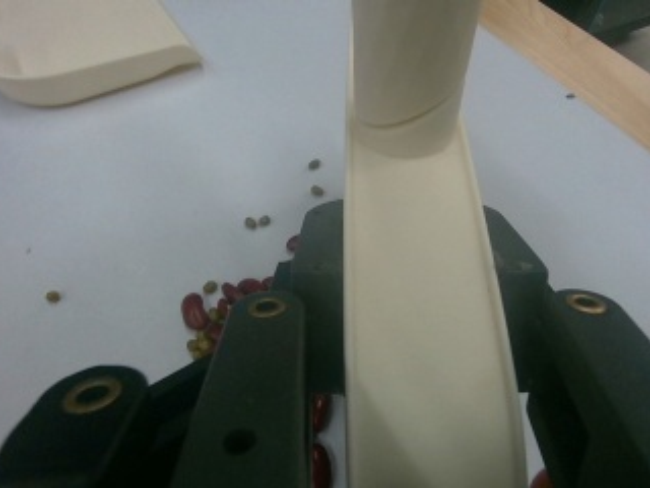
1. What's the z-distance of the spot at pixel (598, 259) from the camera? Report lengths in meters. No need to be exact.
0.18 meters
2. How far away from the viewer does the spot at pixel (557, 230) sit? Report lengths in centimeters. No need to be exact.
19 centimeters
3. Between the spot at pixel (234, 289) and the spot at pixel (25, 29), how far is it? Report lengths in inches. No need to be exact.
9 inches
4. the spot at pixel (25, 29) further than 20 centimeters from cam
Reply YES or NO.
YES
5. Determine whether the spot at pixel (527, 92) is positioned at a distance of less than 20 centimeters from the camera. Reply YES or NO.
NO
